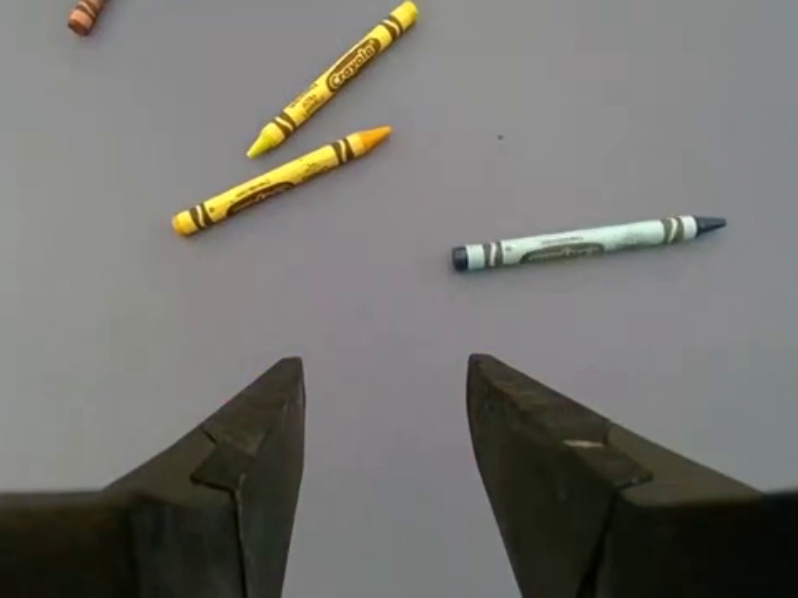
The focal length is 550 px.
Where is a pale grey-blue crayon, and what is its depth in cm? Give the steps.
Location: (592, 241)
Edge pixels: (452, 260), (726, 223)
Apparent span = √((726 - 452)² + (260 - 223)²) = 276 px
Real span ≈ 9.4 cm
Depth = focal length × real span / apparent span = 550 × 9.4 / 276 = 18.7 cm
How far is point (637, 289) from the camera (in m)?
0.183
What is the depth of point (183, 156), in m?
0.223
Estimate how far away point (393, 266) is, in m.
0.197
